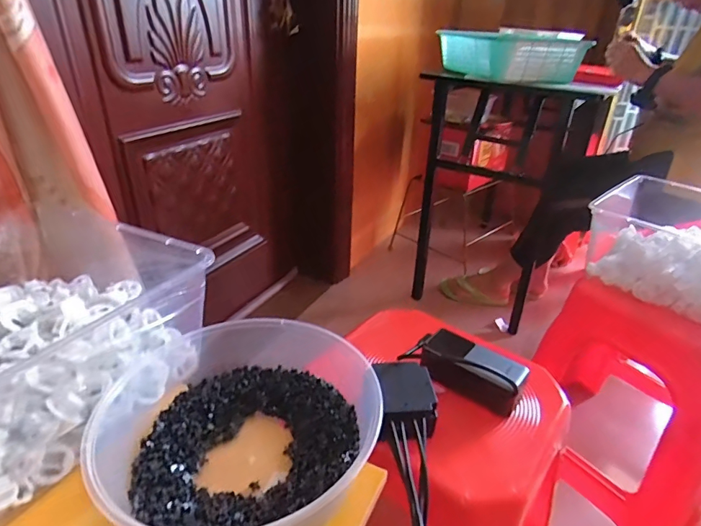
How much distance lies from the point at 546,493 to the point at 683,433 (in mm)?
259

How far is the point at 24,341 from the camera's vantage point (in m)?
0.443

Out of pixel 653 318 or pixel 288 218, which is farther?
pixel 288 218

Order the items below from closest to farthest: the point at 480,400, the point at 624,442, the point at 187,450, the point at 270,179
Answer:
the point at 187,450
the point at 480,400
the point at 624,442
the point at 270,179

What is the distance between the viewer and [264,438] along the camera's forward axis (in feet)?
1.506

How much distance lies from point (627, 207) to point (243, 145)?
1.016 m

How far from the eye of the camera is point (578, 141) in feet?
6.163

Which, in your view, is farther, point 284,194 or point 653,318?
point 284,194

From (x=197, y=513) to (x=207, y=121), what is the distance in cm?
100.6

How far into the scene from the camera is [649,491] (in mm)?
773

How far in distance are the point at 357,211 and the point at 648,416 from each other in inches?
47.14

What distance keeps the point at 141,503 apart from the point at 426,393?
293 mm

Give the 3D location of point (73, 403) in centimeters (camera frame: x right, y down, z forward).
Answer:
(-24.1, 12.3, 41.1)

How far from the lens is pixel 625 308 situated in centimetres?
75.2

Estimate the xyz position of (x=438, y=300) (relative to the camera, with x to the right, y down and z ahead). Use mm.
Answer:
(327, 137, 1635)

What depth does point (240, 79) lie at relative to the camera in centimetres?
122.2

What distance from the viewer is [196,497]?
39.0cm

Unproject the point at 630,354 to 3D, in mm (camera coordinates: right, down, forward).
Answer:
(497, 163, 763)

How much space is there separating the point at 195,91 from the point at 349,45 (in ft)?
1.596

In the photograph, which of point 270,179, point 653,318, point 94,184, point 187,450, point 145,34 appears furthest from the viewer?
point 270,179

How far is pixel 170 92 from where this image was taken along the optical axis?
104.4 cm

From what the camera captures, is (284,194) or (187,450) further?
(284,194)

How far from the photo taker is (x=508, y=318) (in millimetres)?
1524
